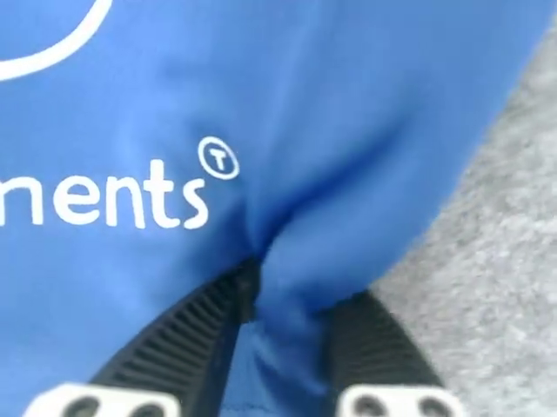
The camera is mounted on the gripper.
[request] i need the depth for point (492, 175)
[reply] 113 mm
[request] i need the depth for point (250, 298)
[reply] 119 mm
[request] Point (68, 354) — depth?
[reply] 130 mm
